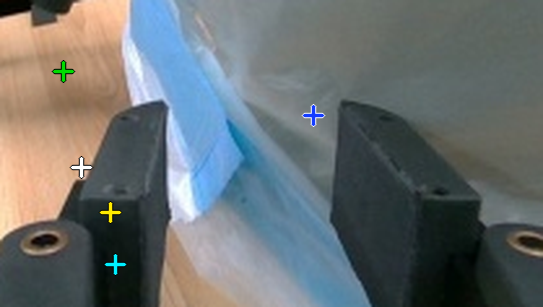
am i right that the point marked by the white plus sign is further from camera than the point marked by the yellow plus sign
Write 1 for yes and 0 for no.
1
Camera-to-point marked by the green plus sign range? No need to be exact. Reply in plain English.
The camera is separated from the point marked by the green plus sign by 0.38 meters.
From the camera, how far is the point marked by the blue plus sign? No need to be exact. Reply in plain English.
In this image, the depth of the point marked by the blue plus sign is roughly 0.11 meters.
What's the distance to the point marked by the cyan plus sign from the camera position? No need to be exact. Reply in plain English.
The photo places the point marked by the cyan plus sign at a depth of 0.08 meters.
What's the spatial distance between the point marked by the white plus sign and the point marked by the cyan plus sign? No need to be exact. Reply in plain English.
Straight-line distance, the point marked by the white plus sign to the point marked by the cyan plus sign: 0.23 meters.
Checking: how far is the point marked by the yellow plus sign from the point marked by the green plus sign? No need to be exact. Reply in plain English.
The actual distance between the point marked by the yellow plus sign and the point marked by the green plus sign is close to 0.33 meters.
